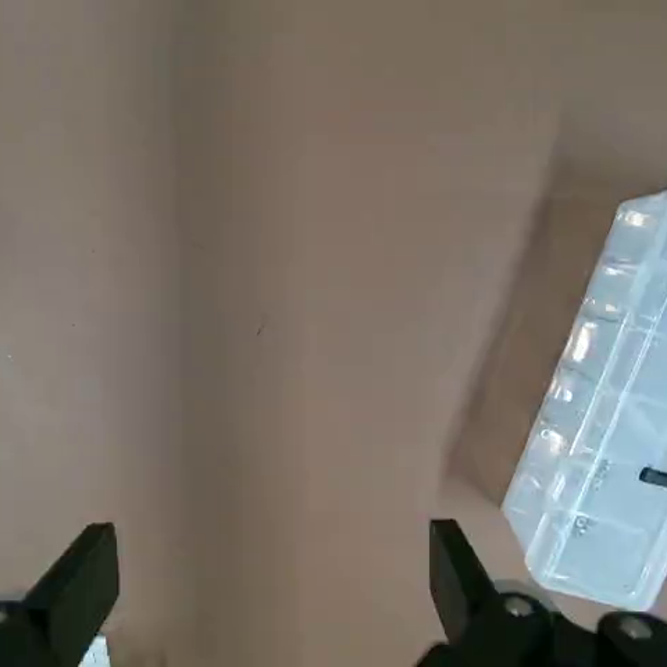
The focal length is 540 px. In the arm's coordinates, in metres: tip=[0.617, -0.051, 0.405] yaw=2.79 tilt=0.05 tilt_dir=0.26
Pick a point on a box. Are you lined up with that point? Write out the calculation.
Box: pixel (634, 466)
Going straight down, the gripper lands at: (317, 332)
Error right in the picture ≈ 0.279 m
Error up in the picture ≈ -0.104 m
Picture right, in the arm's axes = (cos(yaw), sin(yaw)) = (cos(2.79), sin(2.79)) = (-0.939, 0.344)
Picture up, in the arm's axes = (-sin(yaw), cos(yaw)) = (-0.344, -0.939)
Move = error right × picture right + error up × picture up = 0.279 × (-0.939, 0.344) + (-0.104) × (-0.344, -0.939) = (-0.226, 0.194) m
Goal = tip + move = (0.617, -0.051) + (-0.226, 0.194) = (0.391, 0.143) m
Length of the move = √((-0.226)² + 0.194²) = 0.298 m
Lined up (within 0.02 m)? 0.298 ≥ 0.02, so no
